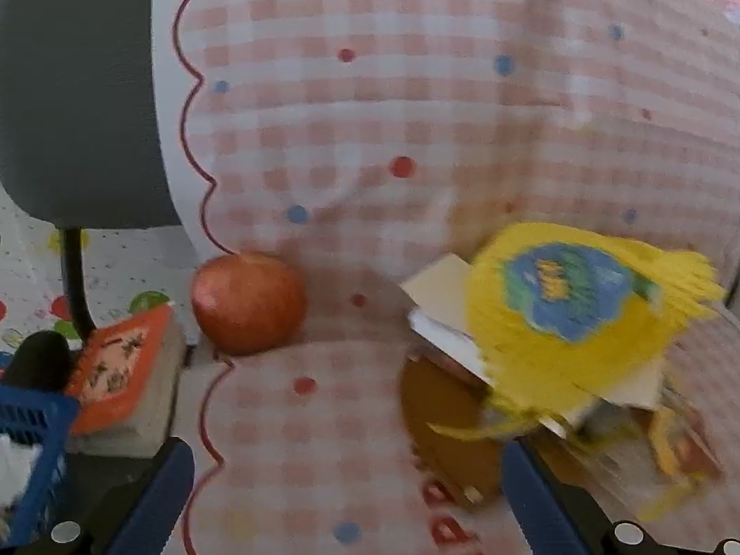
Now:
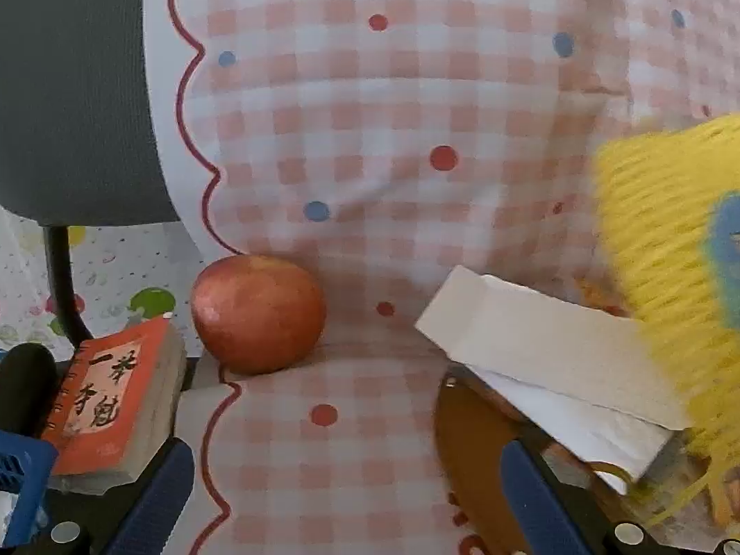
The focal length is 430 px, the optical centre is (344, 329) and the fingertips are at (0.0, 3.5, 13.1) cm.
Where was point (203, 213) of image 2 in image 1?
[201, 217]
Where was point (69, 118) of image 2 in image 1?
[87, 135]
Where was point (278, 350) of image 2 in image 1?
[265, 331]
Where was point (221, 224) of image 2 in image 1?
[216, 227]
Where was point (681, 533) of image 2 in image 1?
[626, 478]
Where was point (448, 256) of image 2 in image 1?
[411, 250]
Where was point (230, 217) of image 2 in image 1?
[224, 221]
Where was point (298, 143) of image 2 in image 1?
[281, 157]
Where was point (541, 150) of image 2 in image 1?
[487, 157]
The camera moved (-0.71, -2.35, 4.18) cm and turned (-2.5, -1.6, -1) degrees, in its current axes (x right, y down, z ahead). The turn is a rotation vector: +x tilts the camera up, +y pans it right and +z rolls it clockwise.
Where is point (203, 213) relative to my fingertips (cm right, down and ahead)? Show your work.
In image 1: (201, 217)
Lens distortion: small
Corrected for the turn = (201, 217) rotated by (2.5, 1.6, 1) degrees = (215, 195)
Disparity in y = 195 − 213 = -18 px
Pixels from centre = 195 − 329 = -134 px
Depth = (focal length × move down − pixels from centre × move ahead) / disparity = (430 × (-2.35) − (-134) × 4.18) / (-18) = (-1010.5 − (-560.12)) / (-18) = -450.38 / (-18) = 25.0 cm
Right of the camera ≈ -8.8 cm
Down from the camera ≈ -7.2 cm
From the fingertips = (right, down, depth) − fingertips = (-8.8, -7.2, 25.0) − (0.0, 3.5, 13.1) = (-8.8, -10.7, 11.9) cm
Is that point where the fingertips would close? no
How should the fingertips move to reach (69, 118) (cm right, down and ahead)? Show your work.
In image 1: (87, 135)
Lens distortion: too large to triangulate
Depth ≈ 18.9 cm
Right of the camera ≈ -16.0 cm
Down from the camera ≈ -12.2 cm
From the fingertips = (right, down, depth) − fingertips = (-16.0, -12.2, 18.9) − (0.0, 3.5, 13.1) = (-16.0, -15.7, 5.8) cm
Is that point where the fingertips would close? no
